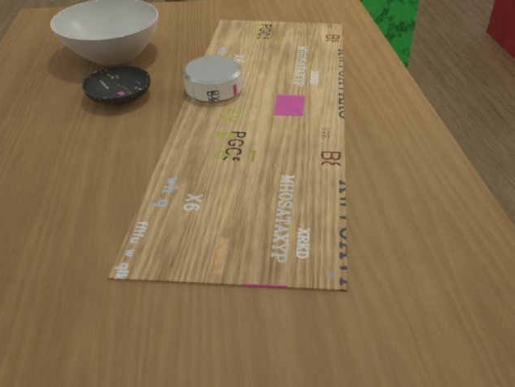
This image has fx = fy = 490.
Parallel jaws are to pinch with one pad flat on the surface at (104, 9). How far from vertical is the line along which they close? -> About 66°.
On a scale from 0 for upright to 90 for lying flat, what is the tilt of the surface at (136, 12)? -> About 27°.
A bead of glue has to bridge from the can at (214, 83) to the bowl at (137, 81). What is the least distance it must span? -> About 4.8 centimetres.
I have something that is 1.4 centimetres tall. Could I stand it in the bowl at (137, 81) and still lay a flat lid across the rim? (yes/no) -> Yes.
